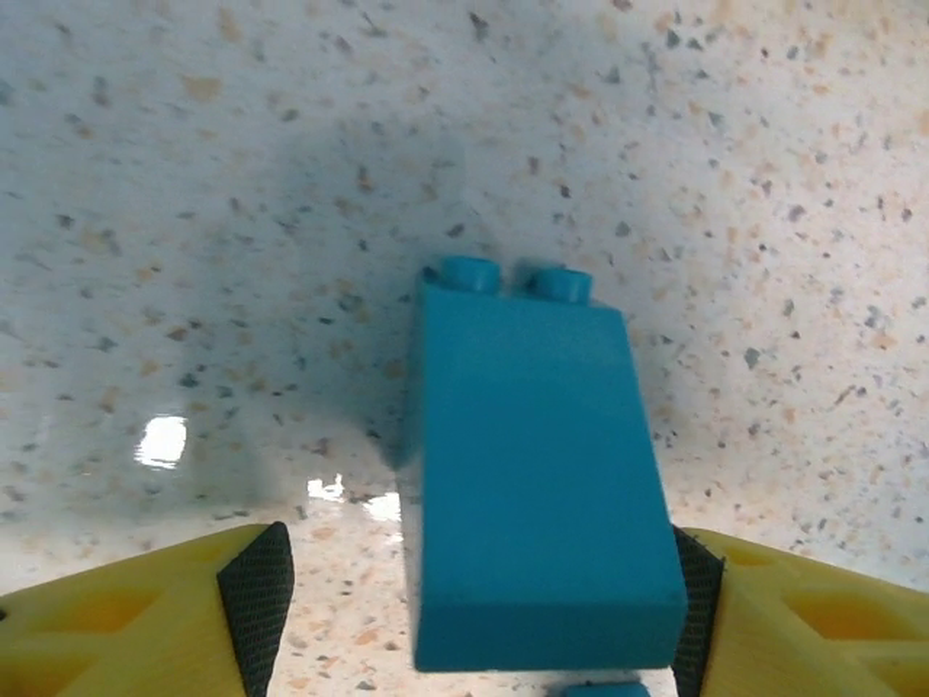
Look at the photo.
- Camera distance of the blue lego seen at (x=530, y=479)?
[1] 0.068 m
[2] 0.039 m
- 1
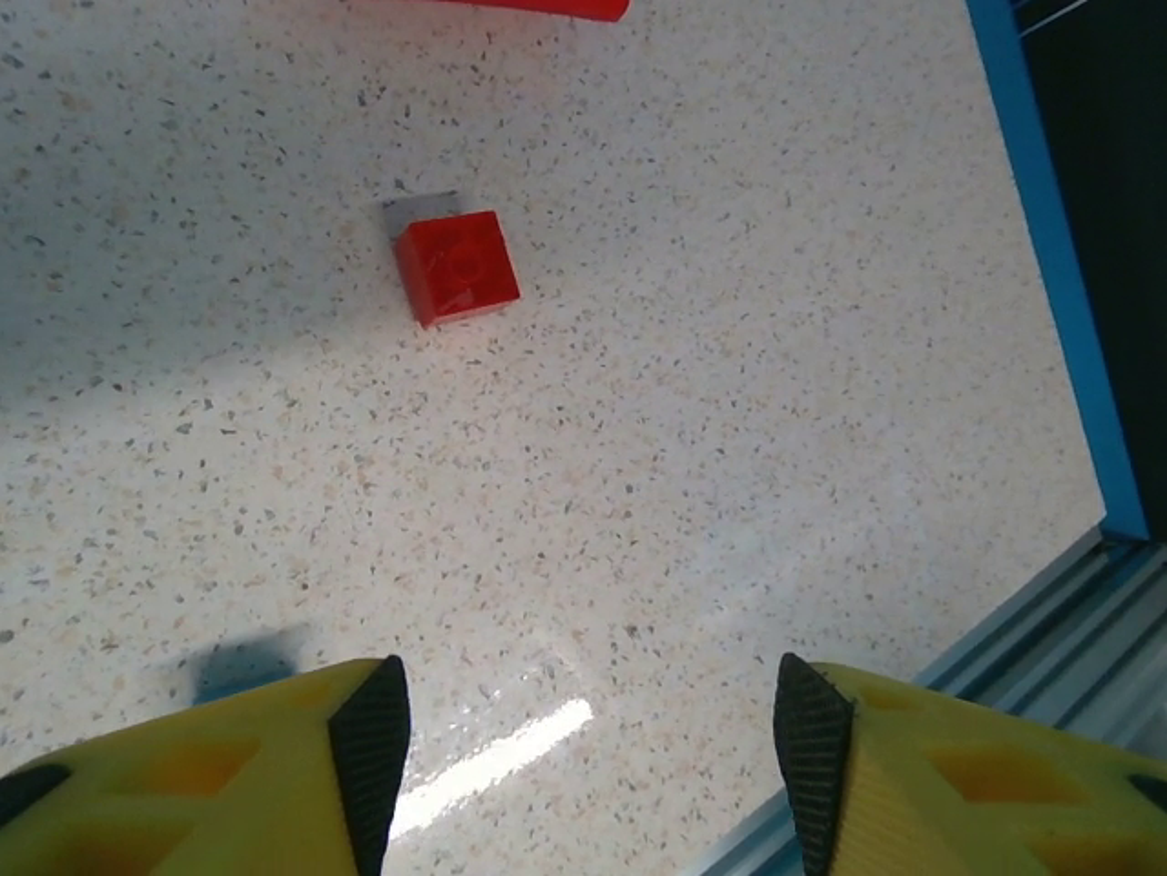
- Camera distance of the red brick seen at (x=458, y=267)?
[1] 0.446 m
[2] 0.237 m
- 2
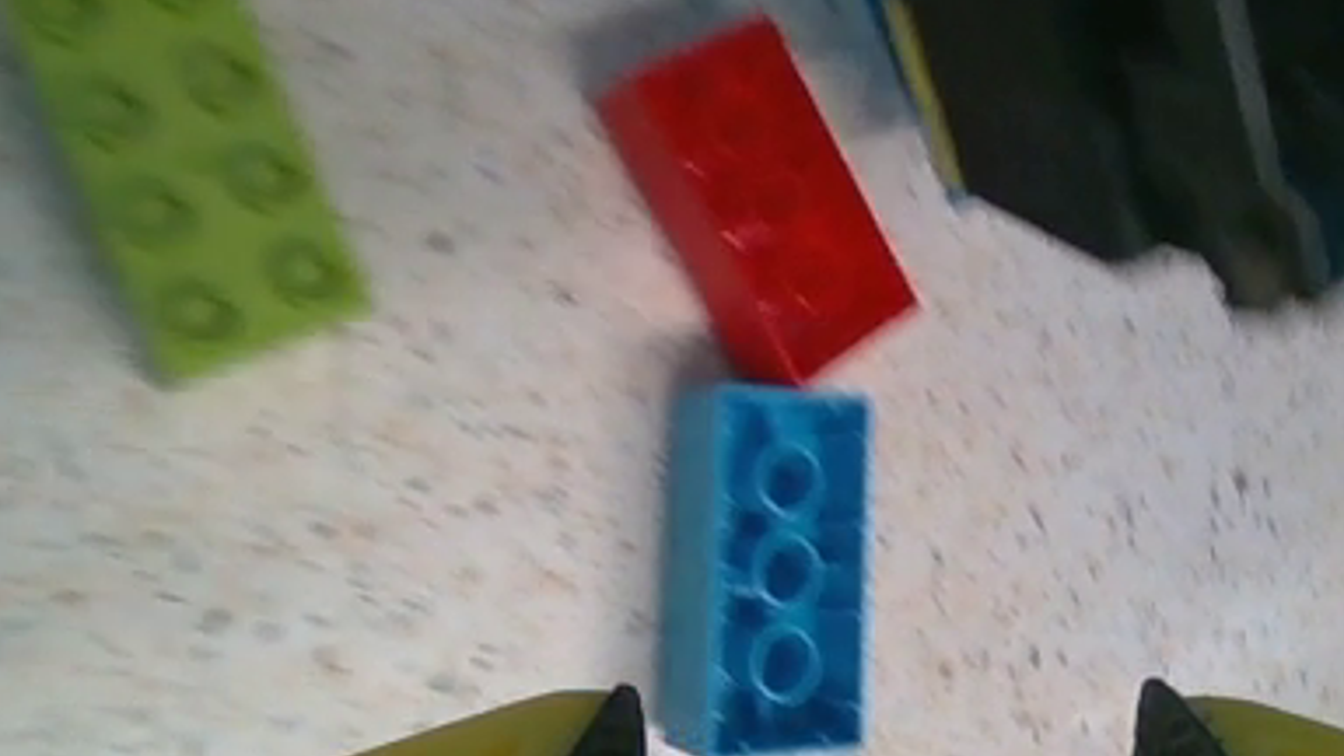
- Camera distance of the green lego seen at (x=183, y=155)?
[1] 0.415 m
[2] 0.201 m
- 2
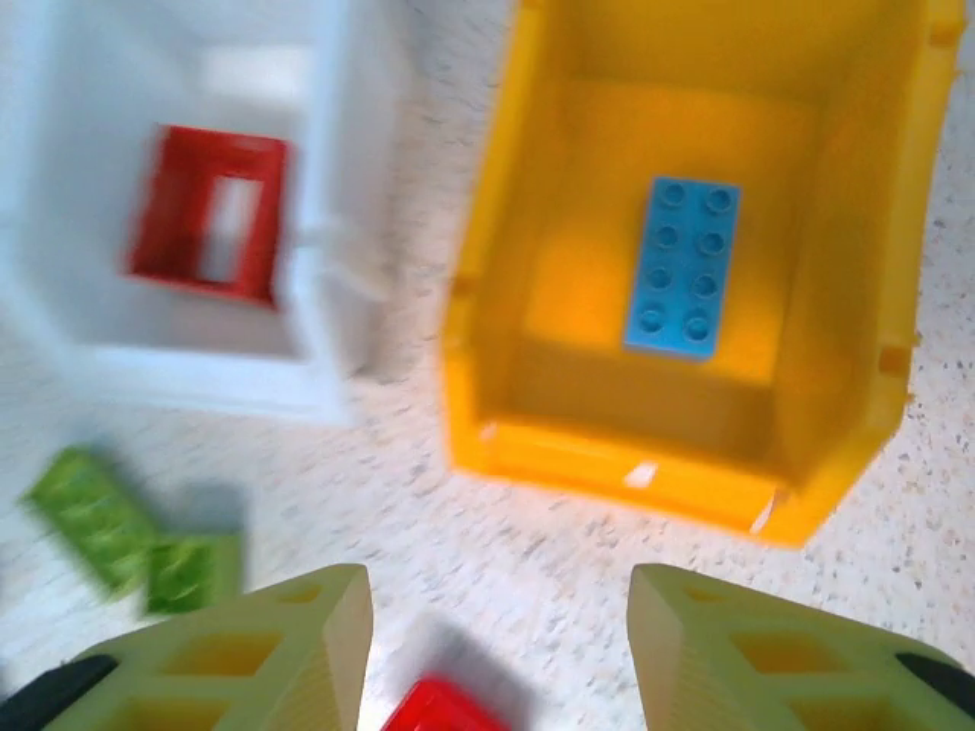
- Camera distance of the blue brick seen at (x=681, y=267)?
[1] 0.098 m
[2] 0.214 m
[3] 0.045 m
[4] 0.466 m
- 2
